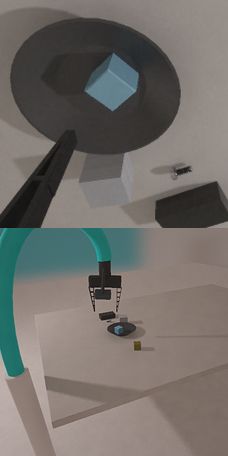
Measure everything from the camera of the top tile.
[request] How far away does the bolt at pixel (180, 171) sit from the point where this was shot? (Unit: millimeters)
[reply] 346
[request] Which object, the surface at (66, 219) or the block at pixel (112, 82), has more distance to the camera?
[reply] surface at (66, 219)
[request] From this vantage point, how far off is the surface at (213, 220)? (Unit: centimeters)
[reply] 37.1
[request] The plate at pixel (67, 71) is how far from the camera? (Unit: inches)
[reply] 11.1
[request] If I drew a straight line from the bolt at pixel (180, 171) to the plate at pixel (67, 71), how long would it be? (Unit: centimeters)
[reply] 17.9
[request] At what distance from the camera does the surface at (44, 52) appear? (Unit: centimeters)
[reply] 26.1
